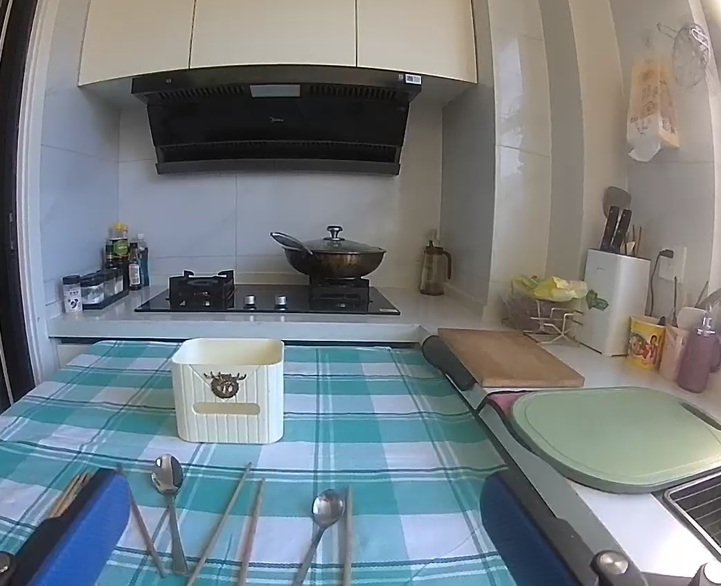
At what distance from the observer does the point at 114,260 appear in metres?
1.34

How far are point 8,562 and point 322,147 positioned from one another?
1501mm

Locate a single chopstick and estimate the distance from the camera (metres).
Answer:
(347, 560), 0.362 metres

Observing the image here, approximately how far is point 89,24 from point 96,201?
2.139 ft

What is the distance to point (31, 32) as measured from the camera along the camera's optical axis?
736 mm

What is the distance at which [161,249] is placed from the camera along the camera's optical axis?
4.986 feet

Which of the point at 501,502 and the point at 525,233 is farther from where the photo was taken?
the point at 525,233

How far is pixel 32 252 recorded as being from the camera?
2.884ft

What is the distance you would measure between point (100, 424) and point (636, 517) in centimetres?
76.5

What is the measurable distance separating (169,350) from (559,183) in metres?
1.16

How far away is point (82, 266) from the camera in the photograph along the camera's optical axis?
1171 mm

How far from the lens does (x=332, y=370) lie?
901mm

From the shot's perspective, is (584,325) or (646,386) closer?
(646,386)

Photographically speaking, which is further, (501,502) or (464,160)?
(464,160)

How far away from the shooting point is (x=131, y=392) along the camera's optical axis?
2.316ft

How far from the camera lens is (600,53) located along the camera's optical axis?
951 mm

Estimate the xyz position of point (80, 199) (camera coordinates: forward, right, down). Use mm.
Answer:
(1145, -889, -334)

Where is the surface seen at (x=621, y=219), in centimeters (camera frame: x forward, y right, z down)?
(90.6, 65.2, -20.0)
